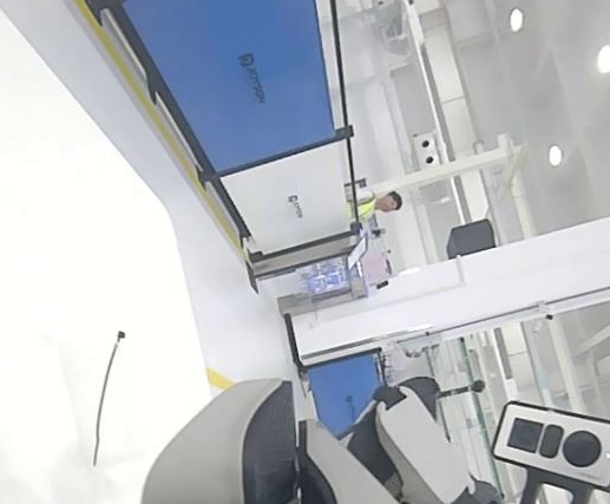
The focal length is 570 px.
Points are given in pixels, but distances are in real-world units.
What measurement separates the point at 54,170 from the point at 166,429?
0.259 meters

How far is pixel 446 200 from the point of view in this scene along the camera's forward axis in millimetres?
5333

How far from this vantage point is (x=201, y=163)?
3029 millimetres

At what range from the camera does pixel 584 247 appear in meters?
3.135

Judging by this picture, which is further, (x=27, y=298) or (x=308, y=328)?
(x=308, y=328)

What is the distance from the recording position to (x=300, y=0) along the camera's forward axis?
2.341 metres

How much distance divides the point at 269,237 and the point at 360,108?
1917mm

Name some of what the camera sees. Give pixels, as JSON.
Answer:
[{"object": "zip tie", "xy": [103, 394]}]

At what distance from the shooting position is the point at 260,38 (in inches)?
96.20

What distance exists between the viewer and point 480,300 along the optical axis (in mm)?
3351

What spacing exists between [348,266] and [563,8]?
2.232m

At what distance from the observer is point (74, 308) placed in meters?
0.433

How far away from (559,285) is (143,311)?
304.0cm

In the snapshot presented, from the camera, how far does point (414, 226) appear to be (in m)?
5.268

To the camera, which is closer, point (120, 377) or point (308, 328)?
point (120, 377)

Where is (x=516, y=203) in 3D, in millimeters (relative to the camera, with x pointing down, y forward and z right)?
(-398, 5152, 1860)

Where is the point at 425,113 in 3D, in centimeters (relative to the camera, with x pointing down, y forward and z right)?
(-116.5, 537.7, 106.1)

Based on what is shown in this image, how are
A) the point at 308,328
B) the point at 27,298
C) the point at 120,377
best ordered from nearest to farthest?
the point at 27,298, the point at 120,377, the point at 308,328
